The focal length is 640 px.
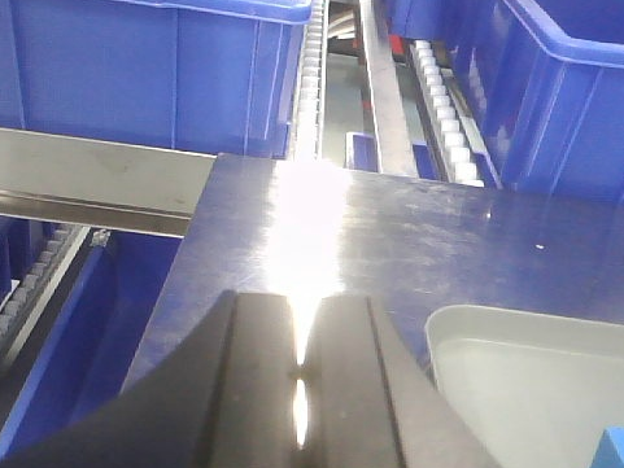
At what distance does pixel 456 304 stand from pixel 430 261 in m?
0.048

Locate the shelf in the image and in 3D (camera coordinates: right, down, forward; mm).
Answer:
(43,174), at (-253, -56, 595)

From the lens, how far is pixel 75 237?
4.461 feet

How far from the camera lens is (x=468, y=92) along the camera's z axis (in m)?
0.749

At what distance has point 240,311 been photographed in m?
0.113

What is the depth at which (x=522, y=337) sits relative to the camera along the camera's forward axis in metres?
0.381

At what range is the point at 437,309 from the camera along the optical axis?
0.404 meters

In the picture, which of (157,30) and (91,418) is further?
(157,30)

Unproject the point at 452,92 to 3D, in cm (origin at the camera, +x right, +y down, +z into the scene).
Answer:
(17.3, -17.5, 78.6)

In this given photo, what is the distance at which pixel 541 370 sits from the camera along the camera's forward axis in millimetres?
366

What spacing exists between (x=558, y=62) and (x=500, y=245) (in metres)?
0.155

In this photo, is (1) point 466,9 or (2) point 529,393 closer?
(2) point 529,393

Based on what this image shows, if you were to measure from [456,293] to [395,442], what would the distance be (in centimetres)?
35.1

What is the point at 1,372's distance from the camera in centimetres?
108.8

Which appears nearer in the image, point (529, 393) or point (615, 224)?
point (529, 393)

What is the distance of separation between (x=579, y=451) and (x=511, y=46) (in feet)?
1.351

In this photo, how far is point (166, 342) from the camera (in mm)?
343

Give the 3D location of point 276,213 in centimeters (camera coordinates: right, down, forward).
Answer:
(-2.6, -1.6, 48.0)
